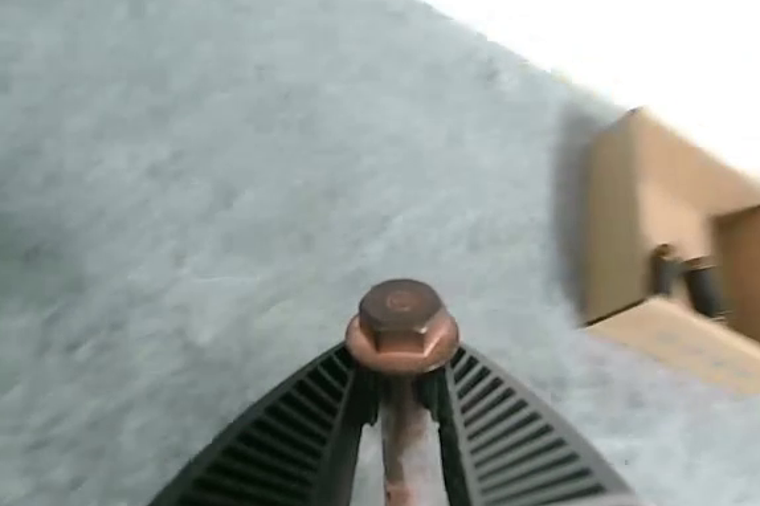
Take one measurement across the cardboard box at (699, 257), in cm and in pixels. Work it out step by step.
Physical size ≈ 16.1 cm
Edges: (699, 149), (699, 376)
Size in pixels = 376 − 149 = 227 px
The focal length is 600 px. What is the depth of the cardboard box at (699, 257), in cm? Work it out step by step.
Depth = focal length × physical size ÷ size in pixels = 600 × 16.1 ÷ 227 = 42.6 cm
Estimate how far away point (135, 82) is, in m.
0.28
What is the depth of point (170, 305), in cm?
24.8
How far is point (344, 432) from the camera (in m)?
0.10
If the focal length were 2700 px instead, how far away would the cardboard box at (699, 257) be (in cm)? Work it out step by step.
Depth = focal length × physical size ÷ size in pixels = 2700 × 16.1 ÷ 227 = 191.5 cm
